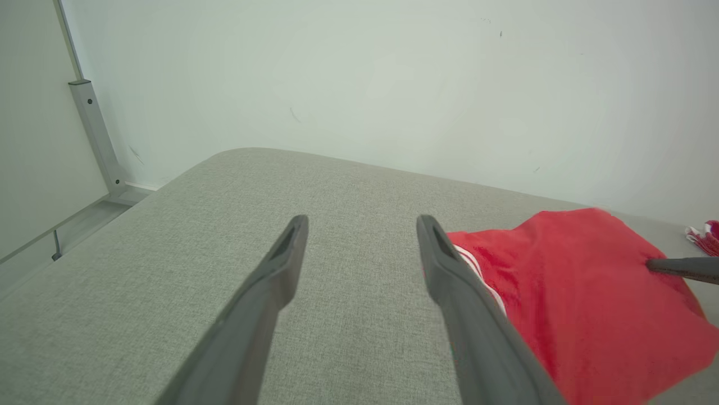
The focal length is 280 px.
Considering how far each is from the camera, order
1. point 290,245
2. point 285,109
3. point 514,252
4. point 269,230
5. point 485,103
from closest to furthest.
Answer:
point 290,245
point 514,252
point 269,230
point 485,103
point 285,109

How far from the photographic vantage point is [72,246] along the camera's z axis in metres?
0.662

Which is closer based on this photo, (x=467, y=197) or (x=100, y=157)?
(x=467, y=197)

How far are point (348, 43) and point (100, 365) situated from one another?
0.566m

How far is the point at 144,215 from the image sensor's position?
0.300 meters

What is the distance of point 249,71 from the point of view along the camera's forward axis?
0.580m

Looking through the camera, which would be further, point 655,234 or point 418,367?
point 655,234

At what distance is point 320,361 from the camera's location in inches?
7.24

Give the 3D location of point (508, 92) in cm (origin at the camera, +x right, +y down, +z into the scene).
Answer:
(30.1, -20.0, 53.3)

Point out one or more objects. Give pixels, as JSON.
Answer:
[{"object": "garment", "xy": [572, 292]}]

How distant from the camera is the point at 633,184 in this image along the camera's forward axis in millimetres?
583

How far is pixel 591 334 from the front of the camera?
0.603 feet

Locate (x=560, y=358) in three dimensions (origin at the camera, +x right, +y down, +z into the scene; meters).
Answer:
(0.134, 0.108, 0.172)

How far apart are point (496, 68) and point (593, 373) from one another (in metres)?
0.513

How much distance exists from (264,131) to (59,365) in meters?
0.541

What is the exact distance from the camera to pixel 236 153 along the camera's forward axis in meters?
0.465

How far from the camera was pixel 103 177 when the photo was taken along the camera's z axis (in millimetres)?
681

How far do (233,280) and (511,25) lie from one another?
1.952 feet
